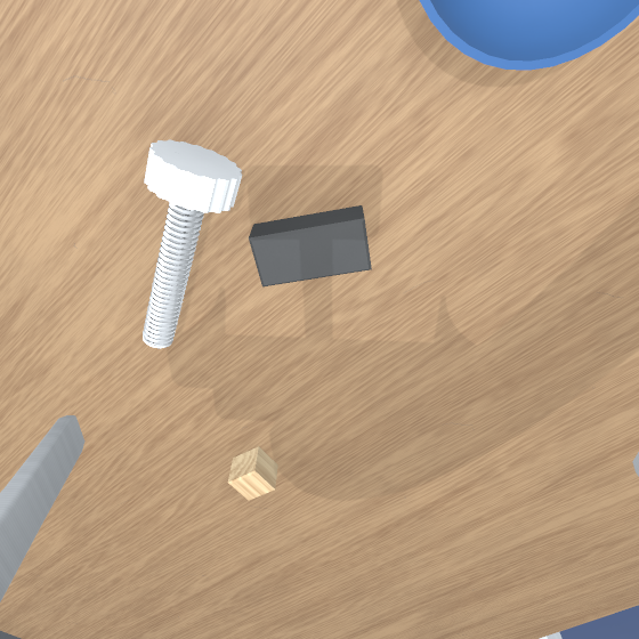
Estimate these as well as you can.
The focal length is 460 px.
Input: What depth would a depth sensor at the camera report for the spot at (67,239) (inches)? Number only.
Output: 9.3
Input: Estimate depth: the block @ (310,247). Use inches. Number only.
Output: 8.4
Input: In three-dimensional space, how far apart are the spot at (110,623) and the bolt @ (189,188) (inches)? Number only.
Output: 18.7
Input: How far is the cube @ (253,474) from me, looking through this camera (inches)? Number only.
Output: 11.7
